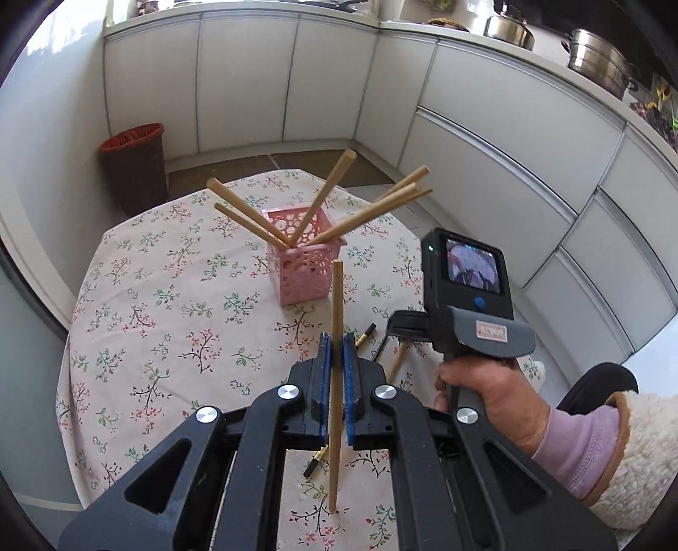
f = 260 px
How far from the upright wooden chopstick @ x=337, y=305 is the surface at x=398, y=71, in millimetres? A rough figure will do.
around 1198 millimeters
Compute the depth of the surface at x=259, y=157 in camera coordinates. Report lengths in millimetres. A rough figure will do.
around 1144 millimeters
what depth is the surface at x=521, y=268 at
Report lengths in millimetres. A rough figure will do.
around 703 millimeters
